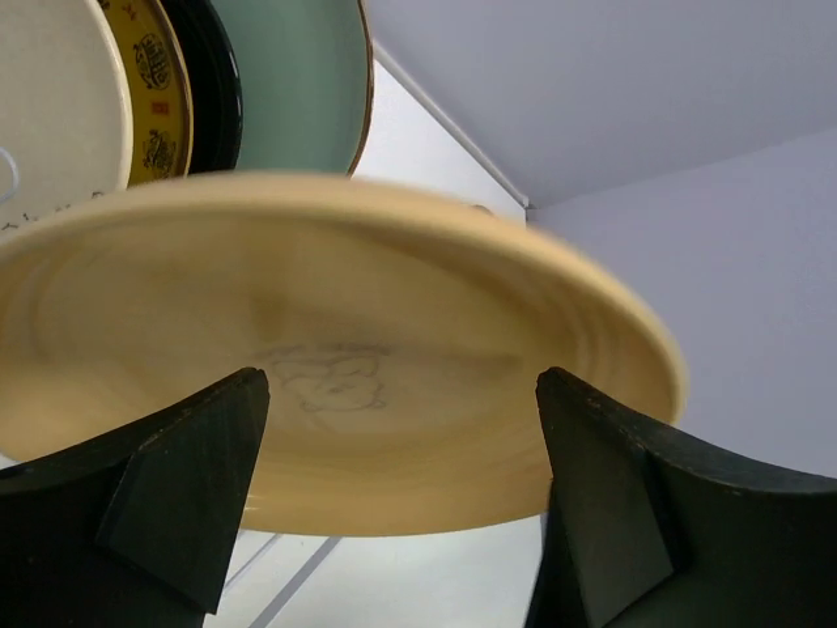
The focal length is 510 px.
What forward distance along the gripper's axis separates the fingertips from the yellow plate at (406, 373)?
17 mm
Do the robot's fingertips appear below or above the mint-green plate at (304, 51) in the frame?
below
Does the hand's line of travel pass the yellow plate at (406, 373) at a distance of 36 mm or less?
yes
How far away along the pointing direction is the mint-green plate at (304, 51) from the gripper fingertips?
173 mm
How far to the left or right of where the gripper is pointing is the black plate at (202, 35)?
94 mm to the left
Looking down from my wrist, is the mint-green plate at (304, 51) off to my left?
yes
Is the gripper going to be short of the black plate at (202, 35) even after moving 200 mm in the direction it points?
no
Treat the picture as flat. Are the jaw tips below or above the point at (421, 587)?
above
